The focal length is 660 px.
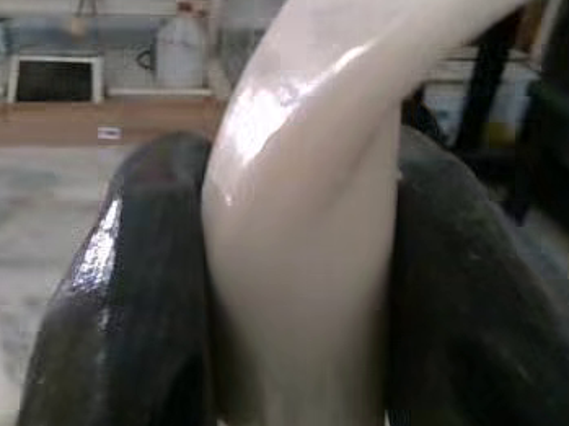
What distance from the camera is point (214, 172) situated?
6.7cm

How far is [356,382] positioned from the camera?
7.4 centimetres

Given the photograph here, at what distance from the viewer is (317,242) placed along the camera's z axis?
6.2cm

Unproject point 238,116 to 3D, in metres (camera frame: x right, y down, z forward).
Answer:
(-0.004, -0.009, 0.064)

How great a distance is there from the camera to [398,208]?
0.071 metres

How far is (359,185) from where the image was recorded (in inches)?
2.40

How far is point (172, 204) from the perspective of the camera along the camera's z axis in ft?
0.227

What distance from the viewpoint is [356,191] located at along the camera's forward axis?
0.200ft

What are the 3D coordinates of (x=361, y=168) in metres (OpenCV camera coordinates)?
(0.007, -0.004, 0.061)

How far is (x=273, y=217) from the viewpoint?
2.38 inches

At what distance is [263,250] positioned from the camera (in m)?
0.062

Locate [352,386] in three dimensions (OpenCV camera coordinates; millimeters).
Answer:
(7, 19, 74)
